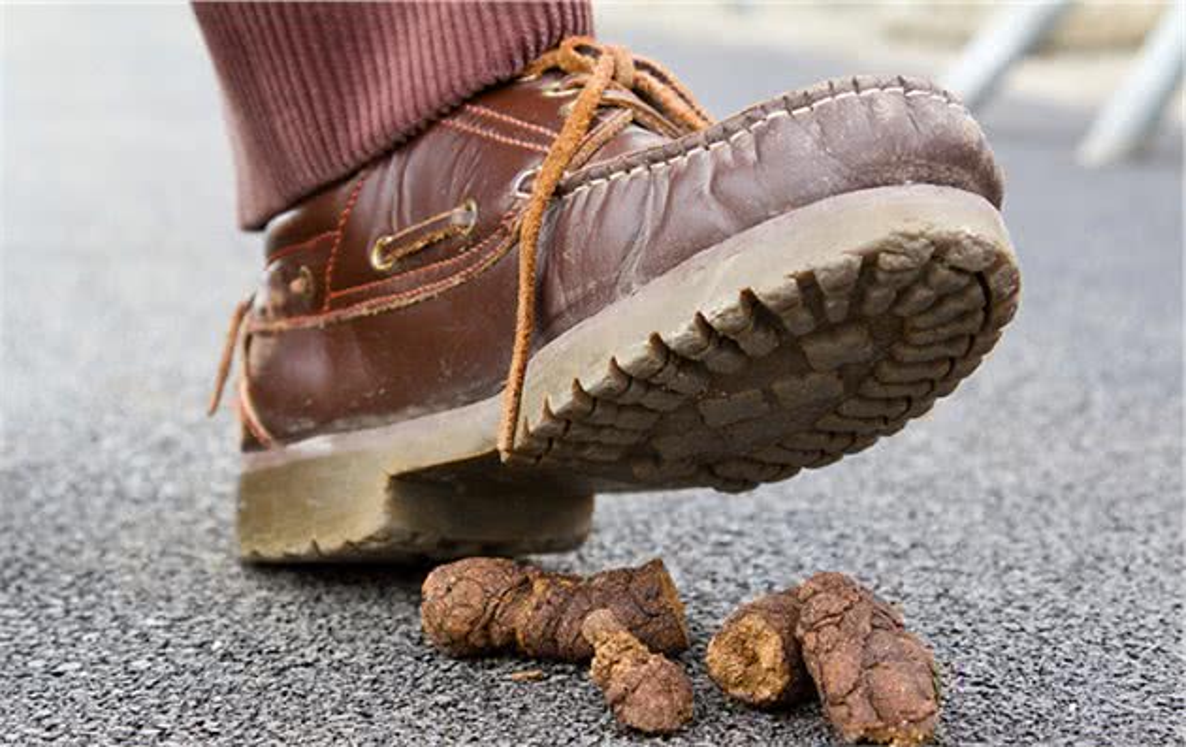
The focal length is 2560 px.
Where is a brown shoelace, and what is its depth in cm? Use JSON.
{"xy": [563, 153], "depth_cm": 86.1}
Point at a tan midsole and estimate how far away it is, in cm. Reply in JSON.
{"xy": [661, 309], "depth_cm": 80.5}
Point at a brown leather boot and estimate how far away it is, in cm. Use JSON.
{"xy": [612, 305], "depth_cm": 82.9}
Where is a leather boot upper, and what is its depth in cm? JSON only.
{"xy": [607, 232], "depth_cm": 83.9}
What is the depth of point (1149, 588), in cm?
95.4
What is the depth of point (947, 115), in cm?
79.2
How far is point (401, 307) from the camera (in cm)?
90.8
